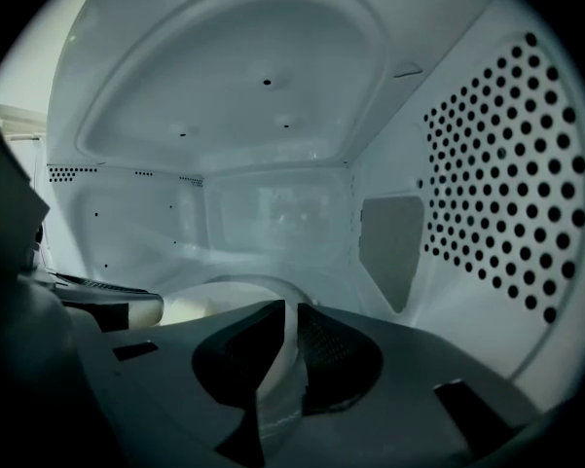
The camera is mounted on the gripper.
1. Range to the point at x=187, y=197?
Approximately 243 mm.
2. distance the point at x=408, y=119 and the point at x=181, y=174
I get 306 mm.
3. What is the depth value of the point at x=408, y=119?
Somewhere near 56 mm.
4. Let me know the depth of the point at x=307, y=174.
The point at x=307, y=174 sits about 234 mm away.
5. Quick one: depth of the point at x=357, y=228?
I'd say 179 mm.
